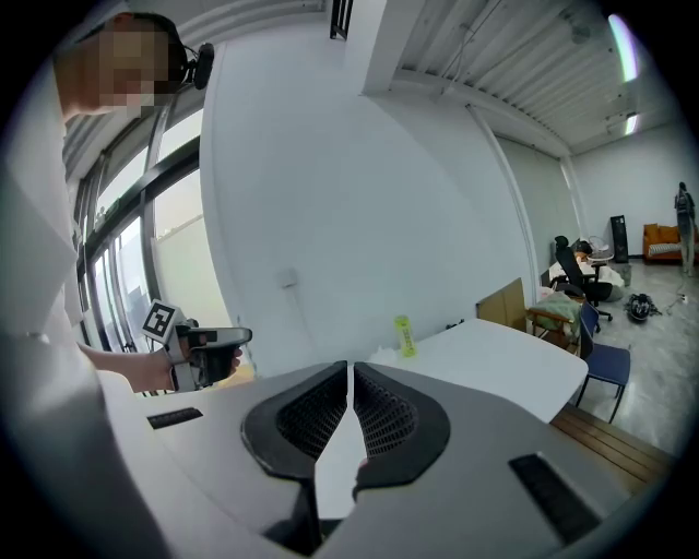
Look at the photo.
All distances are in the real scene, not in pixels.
[request] how far between the spot at pixel (262,285) and the spot at pixel (307,186)
Tell me briefly.
[reply] Best guess: 55.3 cm.
[request] how far between the spot at pixel (306,182) and the spot at pixel (471,376)
Tell me briefly.
[reply] Best guess: 107.0 cm.
[request] how far between the spot at pixel (475,382) and the spot at pixel (283,372)
Tell me briefly.
[reply] Best guess: 85.5 cm.
[request] Depth estimate for the spot at pixel (475,382), please. Answer in a sentence.
[reply] That's 37.5 cm.
